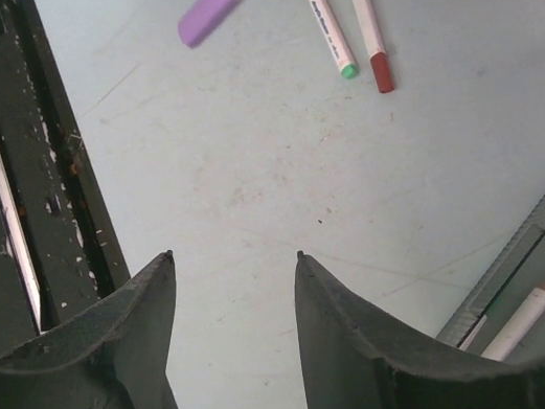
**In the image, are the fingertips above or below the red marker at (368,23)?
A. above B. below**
B

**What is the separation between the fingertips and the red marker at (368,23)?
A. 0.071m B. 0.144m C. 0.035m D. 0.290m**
D

